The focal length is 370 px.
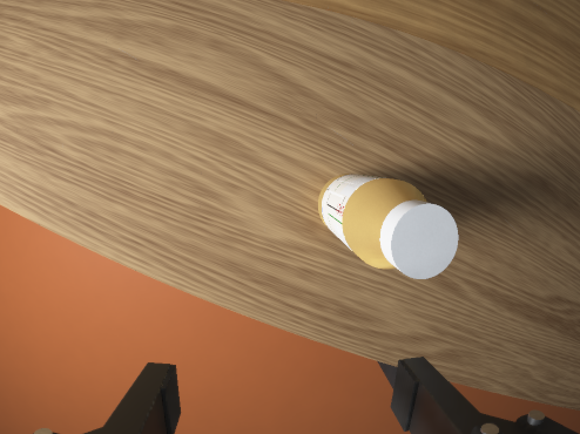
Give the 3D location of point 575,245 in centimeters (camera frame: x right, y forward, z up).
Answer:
(28.9, 28.9, -2.8)

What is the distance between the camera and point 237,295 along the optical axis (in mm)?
265

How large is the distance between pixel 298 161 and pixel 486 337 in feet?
0.77

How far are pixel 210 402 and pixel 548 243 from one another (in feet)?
3.83

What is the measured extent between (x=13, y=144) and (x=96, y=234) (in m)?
0.11

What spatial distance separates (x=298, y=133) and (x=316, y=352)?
3.331ft

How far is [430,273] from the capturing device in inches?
5.43

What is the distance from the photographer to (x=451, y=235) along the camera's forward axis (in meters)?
0.14

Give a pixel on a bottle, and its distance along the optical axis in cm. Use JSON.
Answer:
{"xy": [389, 225], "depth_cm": 14.0}

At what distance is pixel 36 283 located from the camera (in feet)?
3.34

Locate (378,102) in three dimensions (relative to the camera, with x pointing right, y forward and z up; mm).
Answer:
(66, 254, 83)

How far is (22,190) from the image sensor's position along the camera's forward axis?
23.8cm

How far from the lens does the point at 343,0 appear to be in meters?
0.24

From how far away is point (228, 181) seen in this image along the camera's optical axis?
25.3cm

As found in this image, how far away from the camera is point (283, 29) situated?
0.24m
